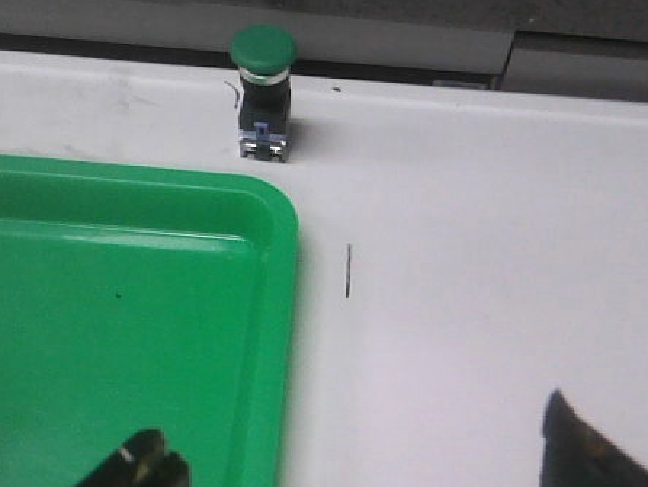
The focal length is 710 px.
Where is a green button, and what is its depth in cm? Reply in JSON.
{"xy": [260, 47], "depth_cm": 40.3}
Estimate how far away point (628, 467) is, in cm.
9.3
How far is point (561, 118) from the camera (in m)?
0.505
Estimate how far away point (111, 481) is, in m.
0.092
